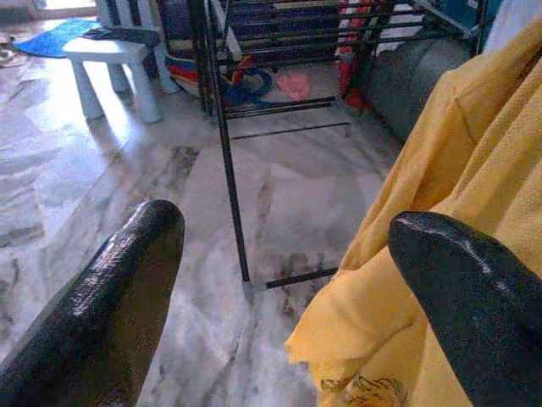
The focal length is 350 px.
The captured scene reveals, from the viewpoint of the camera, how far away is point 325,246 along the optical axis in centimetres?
86.5

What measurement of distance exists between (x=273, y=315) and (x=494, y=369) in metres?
0.719

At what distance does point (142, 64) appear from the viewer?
3.544 ft

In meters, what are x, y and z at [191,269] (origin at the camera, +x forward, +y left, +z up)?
(0.822, 0.193, -0.159)

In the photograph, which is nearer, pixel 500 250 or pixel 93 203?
pixel 500 250

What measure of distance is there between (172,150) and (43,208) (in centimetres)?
39.8

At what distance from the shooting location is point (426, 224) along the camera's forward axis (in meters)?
0.086

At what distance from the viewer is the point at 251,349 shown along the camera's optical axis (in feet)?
2.296

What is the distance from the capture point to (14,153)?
1.093 meters

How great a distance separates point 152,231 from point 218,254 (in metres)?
0.786

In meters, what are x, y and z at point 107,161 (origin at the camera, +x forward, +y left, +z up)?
(1.071, 0.516, 0.132)

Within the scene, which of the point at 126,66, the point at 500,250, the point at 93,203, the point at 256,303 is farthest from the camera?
the point at 126,66

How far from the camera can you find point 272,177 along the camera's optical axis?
40.47 inches

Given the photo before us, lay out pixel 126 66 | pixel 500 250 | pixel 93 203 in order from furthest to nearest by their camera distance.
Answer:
pixel 126 66
pixel 93 203
pixel 500 250

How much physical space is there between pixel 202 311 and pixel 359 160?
0.655 meters

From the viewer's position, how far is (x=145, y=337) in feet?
0.237

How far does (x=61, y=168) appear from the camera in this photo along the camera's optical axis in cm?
104.9

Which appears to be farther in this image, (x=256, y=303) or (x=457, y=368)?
(x=256, y=303)

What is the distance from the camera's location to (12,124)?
1.194 metres

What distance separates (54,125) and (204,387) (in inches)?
41.13

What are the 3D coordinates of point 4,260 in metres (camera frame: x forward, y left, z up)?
(0.834, 0.657, -0.141)

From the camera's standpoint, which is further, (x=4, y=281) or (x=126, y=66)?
(x=126, y=66)

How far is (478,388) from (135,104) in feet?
4.563
